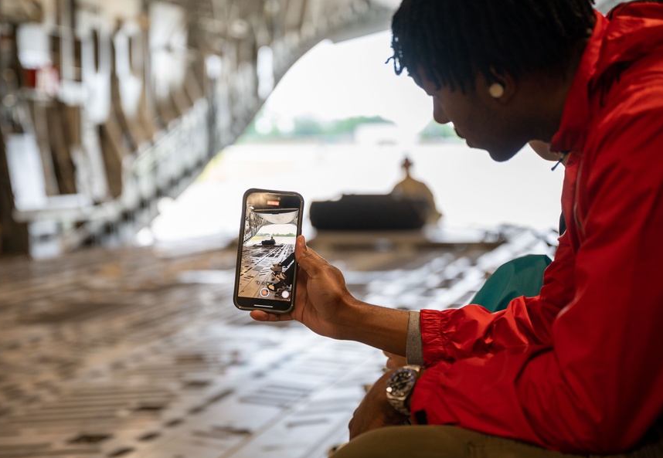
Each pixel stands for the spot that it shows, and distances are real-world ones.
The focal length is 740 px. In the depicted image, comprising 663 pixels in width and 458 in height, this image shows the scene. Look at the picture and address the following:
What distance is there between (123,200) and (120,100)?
167 centimetres

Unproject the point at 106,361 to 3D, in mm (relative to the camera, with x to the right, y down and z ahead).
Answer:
(-1232, 727, 4014)

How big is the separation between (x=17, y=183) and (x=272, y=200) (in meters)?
9.37

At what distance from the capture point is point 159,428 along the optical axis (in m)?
2.90

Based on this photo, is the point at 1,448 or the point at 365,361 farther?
the point at 365,361

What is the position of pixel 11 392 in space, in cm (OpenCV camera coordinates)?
(-151, 77, 345)

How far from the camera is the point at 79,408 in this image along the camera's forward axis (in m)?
3.20

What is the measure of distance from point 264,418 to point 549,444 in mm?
2156

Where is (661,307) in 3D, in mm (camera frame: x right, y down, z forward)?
(378, 90, 855)

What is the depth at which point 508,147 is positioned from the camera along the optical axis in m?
1.17

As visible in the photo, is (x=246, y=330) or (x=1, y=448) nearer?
(x=1, y=448)

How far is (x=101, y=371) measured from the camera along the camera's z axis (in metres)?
3.80

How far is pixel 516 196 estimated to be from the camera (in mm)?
16664

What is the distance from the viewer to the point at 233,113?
52.5 feet

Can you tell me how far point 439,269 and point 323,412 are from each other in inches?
163

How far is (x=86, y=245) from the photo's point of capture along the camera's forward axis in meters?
11.4

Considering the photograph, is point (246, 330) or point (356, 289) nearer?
point (246, 330)

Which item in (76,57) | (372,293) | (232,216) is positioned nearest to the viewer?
(372,293)

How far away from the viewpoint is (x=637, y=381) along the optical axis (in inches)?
34.3

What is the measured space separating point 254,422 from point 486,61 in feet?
7.19

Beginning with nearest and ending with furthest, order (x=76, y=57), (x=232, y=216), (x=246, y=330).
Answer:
(x=246, y=330) → (x=76, y=57) → (x=232, y=216)

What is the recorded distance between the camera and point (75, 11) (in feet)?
36.2

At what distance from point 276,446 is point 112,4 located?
10.7m
